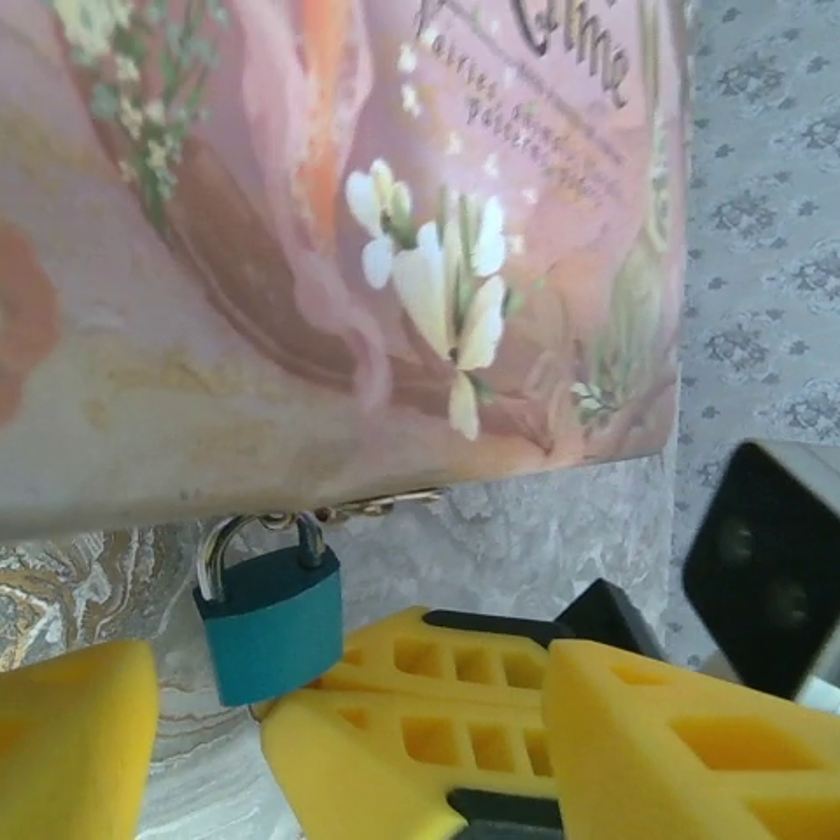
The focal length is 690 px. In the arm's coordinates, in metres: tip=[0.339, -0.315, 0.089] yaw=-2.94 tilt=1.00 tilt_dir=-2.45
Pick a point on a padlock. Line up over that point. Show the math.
Padlock: pixel (273, 622)
Where the gripper would land: (213, 637)
Error right in the image: about 0.009 m
Error up in the image: about 0.002 m
Image right, in the arm's axes = (cos(yaw), sin(yaw)) = (cos(-2.94), sin(-2.94)) = (-0.980, -0.200)
Image up, in the arm's axes = (-sin(yaw), cos(yaw)) = (0.200, -0.980)
Move = error right * image right + error up * image up = 0.009 * (-0.980, -0.200) + 0.002 * (0.200, -0.980) = (-0.008, -0.004) m
New position = tip + move = (0.339, -0.315) + (-0.008, -0.004) = (0.331, -0.319) m
Distance to move = sqrt((-0.008)^2 + (-0.004)^2) = 0.009 m
Lined up before the move (within 0.02 m)? 0.009 < 0.02, so yes
